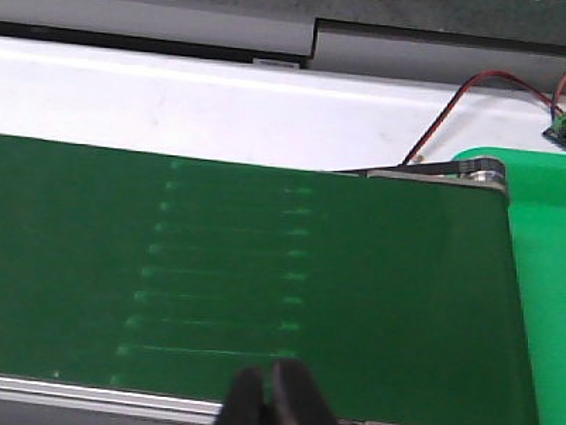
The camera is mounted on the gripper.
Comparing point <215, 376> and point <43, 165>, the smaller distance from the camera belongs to point <215, 376>.
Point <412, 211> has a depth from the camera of 37.3 centimeters.
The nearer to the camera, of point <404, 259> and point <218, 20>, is point <404, 259>.
